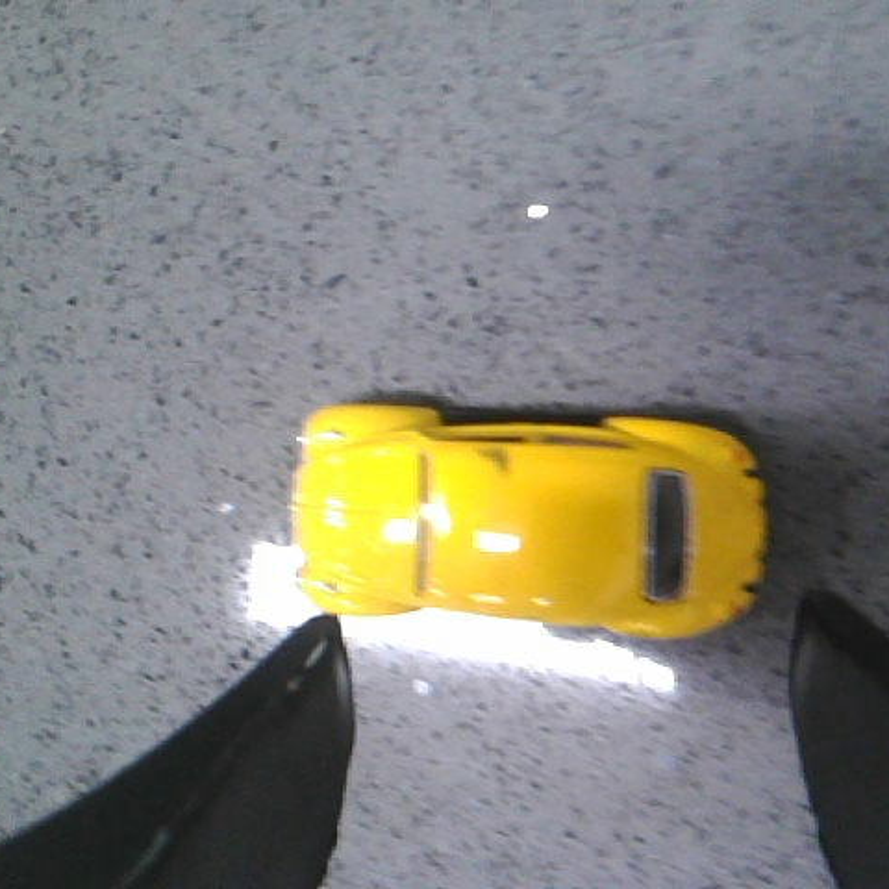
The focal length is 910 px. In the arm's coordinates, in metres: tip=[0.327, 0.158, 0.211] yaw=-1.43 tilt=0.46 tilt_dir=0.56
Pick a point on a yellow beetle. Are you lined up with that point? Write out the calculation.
Yellow beetle: pixel (625, 526)
Spot straight below the gripper: (648, 602)
Offset right in the image ≈ -0.004 m
Offset up in the image ≈ 0.015 m
Image right, in the arm's axes = (cos(yaw), sin(yaw)) = (cos(-1.43), sin(-1.43)) = (0.140, -0.990)
Image up, in the arm's axes = (-sin(yaw), cos(yaw)) = (0.990, 0.140)
Move = offset right × image right + offset up × image up = -0.004 × (0.140, -0.990) + 0.015 × (0.990, 0.140) = (0.014, 0.006) m
New position = tip + move = (0.327, 0.158) + (0.014, 0.006) = (0.341, 0.164) m
Distance to move = √(0.014² + 0.006²) = 0.015 m
Lined up (within 0.02 m)? 0.015 < 0.02, so yes
